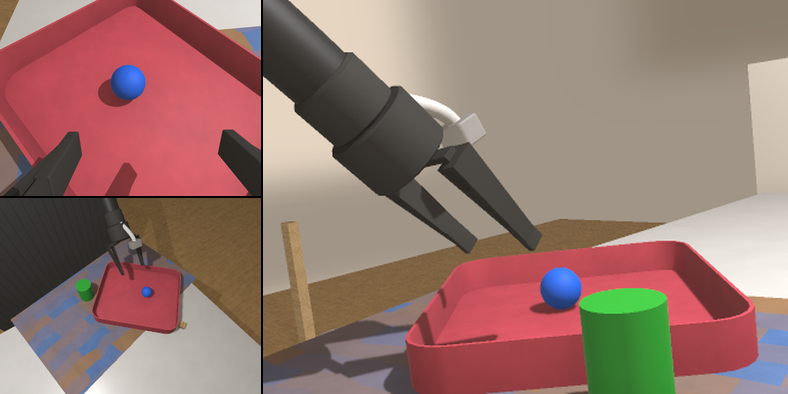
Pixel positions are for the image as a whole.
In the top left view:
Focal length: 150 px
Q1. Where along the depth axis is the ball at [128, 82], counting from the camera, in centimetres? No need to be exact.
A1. It's roughly 16 centimetres from the lens.

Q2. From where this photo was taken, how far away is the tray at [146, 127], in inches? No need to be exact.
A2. It's about 7 inches away.

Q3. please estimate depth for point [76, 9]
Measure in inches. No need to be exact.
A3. It's roughly 10 inches from the lens.

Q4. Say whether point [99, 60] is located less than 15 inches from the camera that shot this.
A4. Yes

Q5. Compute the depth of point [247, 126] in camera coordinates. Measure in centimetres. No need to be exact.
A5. Somewhere near 19 centimetres.

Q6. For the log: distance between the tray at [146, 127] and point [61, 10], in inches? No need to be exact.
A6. Close to 10 inches.

